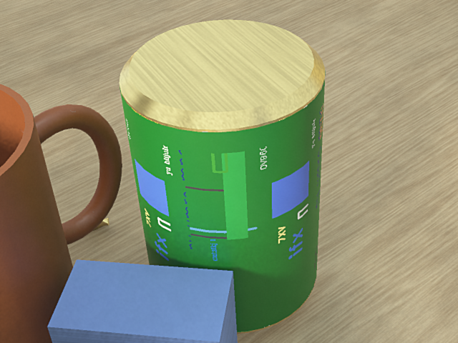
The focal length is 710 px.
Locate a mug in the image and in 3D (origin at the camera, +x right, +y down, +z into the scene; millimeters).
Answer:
[36,212], at (-68, 15, 250)

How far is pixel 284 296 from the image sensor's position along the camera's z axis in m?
0.284

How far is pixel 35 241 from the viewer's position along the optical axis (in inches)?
9.94

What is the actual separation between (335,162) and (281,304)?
0.118 metres

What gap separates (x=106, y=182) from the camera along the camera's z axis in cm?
31.0

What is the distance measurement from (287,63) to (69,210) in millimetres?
162

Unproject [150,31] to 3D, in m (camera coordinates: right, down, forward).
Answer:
(-0.057, -0.102, 0.513)

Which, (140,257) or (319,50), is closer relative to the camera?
(140,257)

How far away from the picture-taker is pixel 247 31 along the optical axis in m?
0.269

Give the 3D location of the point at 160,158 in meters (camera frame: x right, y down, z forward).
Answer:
(-0.023, -0.004, 0.242)

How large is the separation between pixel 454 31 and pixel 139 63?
0.310 metres

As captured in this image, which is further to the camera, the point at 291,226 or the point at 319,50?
the point at 319,50

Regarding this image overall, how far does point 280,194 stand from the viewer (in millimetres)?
249

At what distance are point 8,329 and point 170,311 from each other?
6.0cm

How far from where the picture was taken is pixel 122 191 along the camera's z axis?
1.216ft

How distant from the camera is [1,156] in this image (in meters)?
0.296

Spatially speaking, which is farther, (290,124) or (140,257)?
(140,257)

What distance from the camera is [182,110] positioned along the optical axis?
0.749ft
